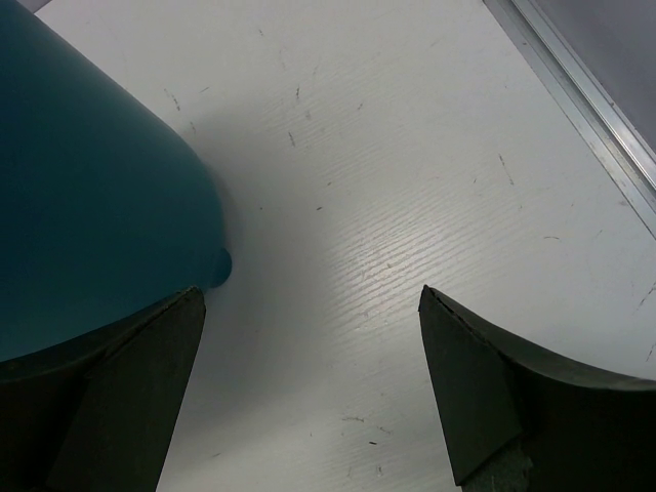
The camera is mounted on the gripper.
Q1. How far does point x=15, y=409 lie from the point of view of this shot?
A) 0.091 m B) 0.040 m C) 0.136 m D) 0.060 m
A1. D) 0.060 m

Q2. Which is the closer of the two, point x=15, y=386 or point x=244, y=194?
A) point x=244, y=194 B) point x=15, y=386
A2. B) point x=15, y=386

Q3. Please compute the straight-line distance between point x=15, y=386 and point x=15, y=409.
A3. 0.003 m

